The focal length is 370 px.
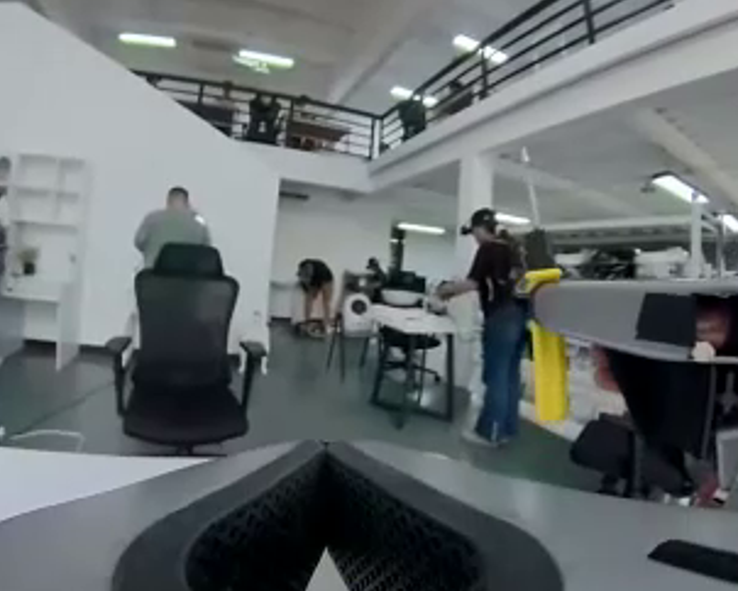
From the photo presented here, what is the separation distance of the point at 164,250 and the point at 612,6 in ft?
13.566

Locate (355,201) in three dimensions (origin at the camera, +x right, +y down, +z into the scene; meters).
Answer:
(-0.218, -1.672, 6.425)

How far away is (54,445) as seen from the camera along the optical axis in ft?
4.908

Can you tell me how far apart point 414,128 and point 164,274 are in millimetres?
4693

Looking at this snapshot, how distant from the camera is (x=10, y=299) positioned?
7.752 ft

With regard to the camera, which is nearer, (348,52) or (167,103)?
(167,103)

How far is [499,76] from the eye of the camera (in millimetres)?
3902

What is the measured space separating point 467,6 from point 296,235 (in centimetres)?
487.5

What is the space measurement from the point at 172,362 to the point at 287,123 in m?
4.677

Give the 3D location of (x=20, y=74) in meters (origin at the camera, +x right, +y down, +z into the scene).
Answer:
(-3.331, -2.128, 2.263)

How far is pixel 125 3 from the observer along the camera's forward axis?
4.677 metres

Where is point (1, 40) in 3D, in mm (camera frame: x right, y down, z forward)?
(-3638, -2554, 2103)

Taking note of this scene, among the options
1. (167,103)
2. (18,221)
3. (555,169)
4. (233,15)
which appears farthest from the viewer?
(233,15)

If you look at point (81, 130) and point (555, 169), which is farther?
point (555, 169)

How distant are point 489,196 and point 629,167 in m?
1.758

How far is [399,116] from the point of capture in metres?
5.373

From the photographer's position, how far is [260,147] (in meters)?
4.846

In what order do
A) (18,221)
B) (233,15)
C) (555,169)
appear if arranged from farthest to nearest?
(233,15), (555,169), (18,221)

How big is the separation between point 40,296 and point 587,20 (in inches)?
214.33

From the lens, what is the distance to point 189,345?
1689 millimetres

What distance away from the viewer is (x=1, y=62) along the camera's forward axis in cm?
214.6

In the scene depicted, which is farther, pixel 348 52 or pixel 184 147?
pixel 348 52

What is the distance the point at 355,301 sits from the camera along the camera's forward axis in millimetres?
3722
